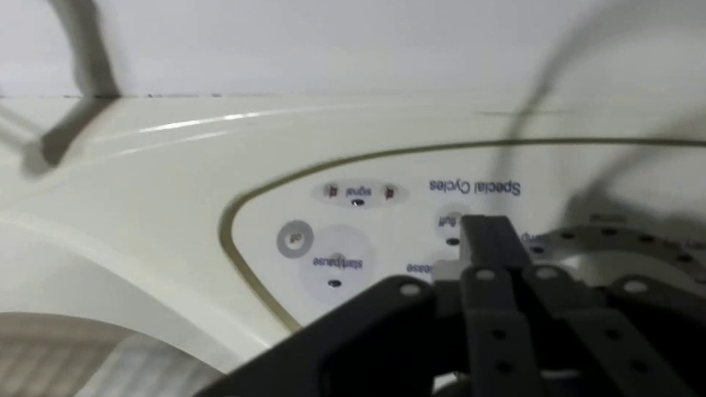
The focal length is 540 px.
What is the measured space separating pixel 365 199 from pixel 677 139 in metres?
0.145

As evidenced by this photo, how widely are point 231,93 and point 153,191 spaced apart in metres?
0.067

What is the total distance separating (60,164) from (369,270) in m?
0.194

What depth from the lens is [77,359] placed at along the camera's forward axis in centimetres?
65.9

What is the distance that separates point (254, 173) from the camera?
283 mm

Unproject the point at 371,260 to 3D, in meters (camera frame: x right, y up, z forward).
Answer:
(0.009, -0.029, 0.250)

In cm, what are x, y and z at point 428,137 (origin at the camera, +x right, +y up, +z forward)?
(3.7, 3.0, 26.4)

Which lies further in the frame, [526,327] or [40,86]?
[40,86]

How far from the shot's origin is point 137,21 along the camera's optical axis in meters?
0.286

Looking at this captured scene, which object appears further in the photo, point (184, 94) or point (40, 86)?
point (40, 86)

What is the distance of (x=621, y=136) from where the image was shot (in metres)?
0.240

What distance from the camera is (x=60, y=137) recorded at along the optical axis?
0.326 m

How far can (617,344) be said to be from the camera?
0.092m

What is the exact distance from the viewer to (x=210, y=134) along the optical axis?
0.984ft

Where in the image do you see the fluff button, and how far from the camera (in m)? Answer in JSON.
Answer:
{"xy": [448, 219], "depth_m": 0.247}

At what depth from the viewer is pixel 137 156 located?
0.307 m

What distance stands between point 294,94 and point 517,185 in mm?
128

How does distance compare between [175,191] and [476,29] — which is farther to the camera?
[175,191]
